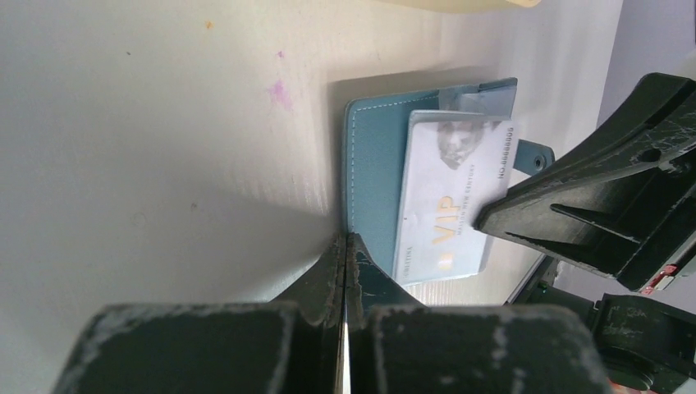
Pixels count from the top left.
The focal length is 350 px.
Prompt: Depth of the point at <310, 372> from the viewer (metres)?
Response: approx. 0.049 m

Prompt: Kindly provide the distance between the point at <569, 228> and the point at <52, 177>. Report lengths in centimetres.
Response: approx. 21.1 cm

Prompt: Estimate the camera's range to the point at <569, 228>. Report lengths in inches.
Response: approx. 7.2 in

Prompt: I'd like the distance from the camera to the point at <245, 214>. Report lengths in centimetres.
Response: approx. 11.6 cm

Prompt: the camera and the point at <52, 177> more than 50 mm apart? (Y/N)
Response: Y

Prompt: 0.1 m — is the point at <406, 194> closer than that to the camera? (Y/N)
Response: N

